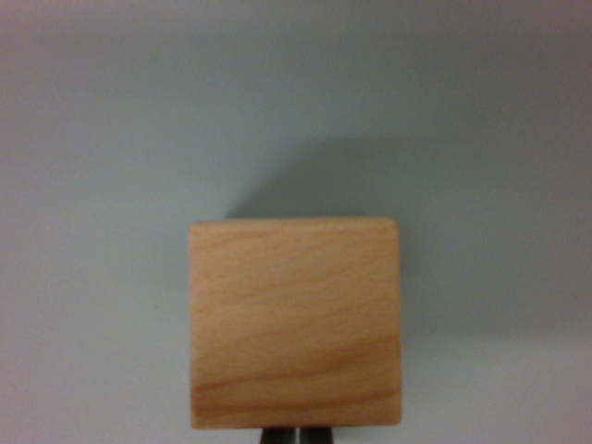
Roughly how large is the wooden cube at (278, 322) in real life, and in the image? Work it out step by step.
Actual size ~ 4.3 cm
Endpoints: (190, 324), (399, 321)
Size in pixels = sqrt((399 - 190)**2 + (324 - 321)**2) = 209 px
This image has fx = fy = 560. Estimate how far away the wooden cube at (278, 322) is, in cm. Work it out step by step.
Distance = focal length * actual size / size in pixels = 560 * 4.3 / 209 = 11.5 cm
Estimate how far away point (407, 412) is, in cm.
16.0
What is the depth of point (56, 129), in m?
0.16
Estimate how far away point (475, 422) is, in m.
0.16
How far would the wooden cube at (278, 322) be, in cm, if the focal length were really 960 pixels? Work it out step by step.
Distance = focal length * actual size / size in pixels = 960 * 4.3 / 209 = 19.8 cm
